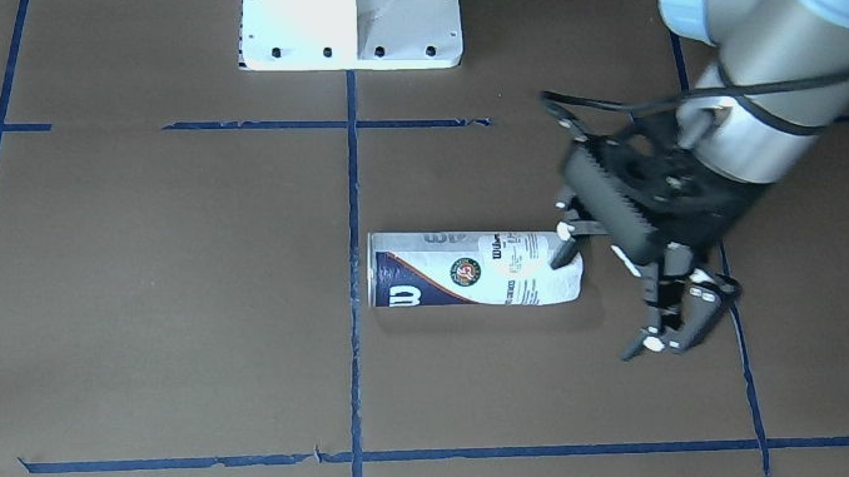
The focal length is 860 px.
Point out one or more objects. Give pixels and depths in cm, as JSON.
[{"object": "clear tennis ball can", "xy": [405, 269], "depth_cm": 84.3}]
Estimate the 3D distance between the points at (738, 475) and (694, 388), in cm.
9.6
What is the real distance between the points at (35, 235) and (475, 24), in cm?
56.9
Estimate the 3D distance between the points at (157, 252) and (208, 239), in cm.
5.5
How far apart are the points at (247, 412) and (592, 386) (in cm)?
34.7
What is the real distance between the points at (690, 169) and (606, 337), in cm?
38.4
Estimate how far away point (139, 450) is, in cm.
82.6
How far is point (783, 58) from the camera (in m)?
0.455
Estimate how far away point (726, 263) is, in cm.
94.0
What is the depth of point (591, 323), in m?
0.908
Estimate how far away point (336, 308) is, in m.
0.894
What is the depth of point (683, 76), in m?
1.048
